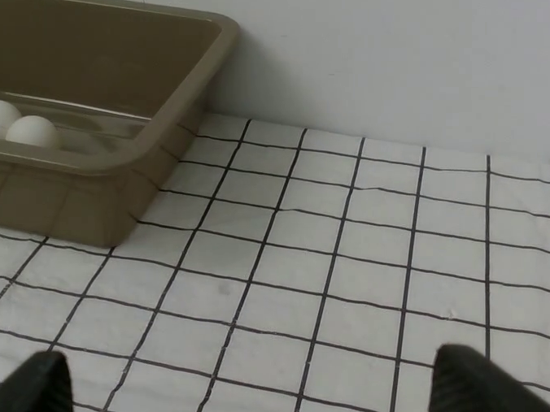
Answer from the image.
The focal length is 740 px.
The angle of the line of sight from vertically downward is 54°.
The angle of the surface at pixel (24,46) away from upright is 1°.
